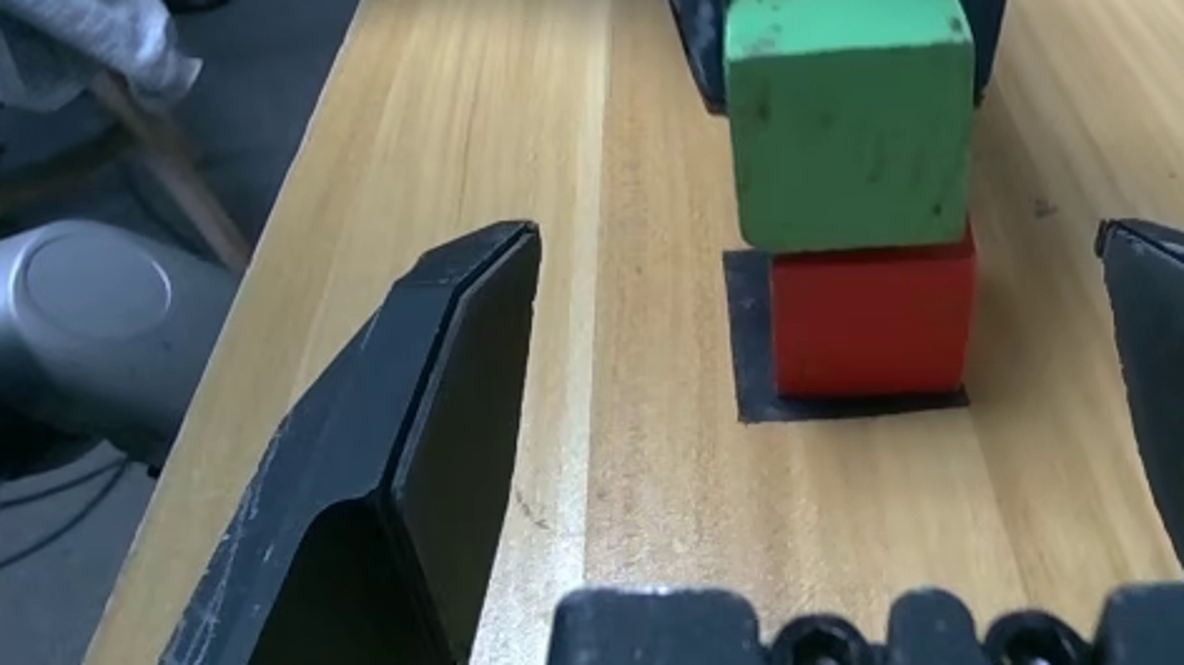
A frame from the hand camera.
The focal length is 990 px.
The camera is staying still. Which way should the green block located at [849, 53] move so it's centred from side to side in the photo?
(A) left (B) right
A
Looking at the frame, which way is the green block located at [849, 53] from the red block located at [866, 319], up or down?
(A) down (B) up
B
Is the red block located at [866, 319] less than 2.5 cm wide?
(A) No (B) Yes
A
